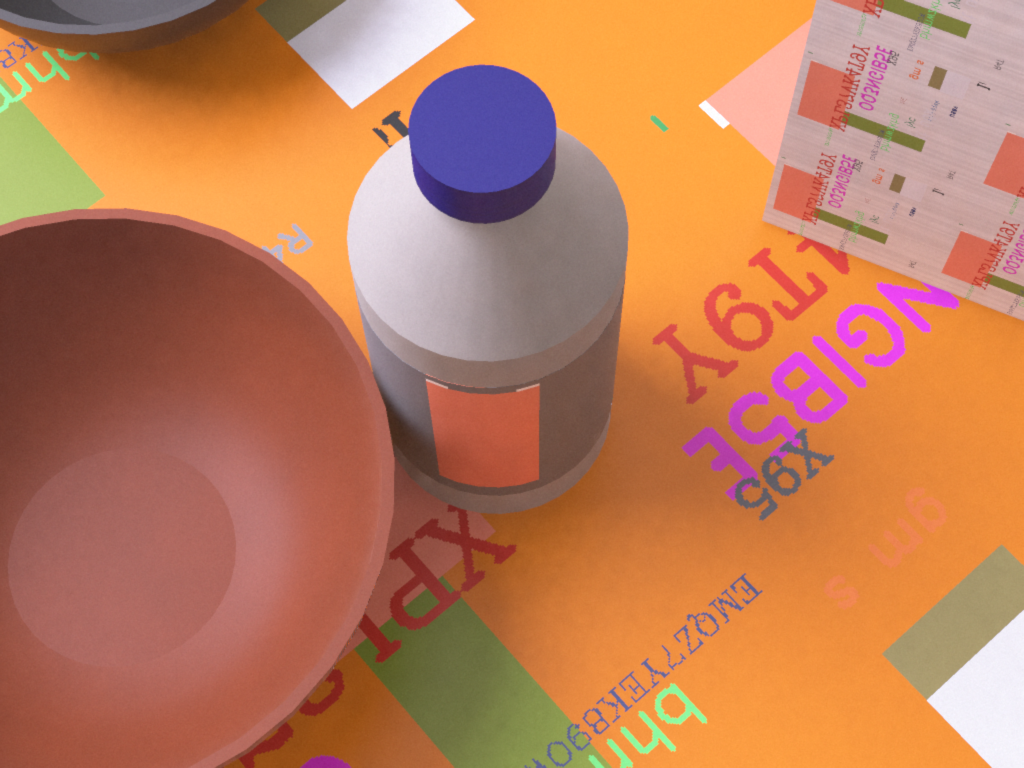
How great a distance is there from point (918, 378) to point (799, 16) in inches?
4.88

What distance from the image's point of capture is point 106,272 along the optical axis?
46.9cm

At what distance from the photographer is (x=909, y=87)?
427mm

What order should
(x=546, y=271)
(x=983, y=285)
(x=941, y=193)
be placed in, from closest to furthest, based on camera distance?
(x=546, y=271) < (x=941, y=193) < (x=983, y=285)

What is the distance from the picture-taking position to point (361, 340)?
1.639ft

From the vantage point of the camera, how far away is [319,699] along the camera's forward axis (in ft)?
1.506

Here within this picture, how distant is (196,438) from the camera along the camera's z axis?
483mm

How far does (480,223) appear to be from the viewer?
361mm

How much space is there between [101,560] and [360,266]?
0.435 feet

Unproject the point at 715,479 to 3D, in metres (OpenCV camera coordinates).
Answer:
(0.056, 0.026, 0.482)

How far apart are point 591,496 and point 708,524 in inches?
1.28

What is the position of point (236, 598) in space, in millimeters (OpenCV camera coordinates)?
(-73, 57, 465)

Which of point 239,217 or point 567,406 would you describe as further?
point 239,217

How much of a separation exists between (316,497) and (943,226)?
0.183 metres

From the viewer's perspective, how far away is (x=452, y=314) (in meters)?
0.378

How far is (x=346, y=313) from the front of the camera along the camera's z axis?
50.3cm

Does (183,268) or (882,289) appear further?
(882,289)
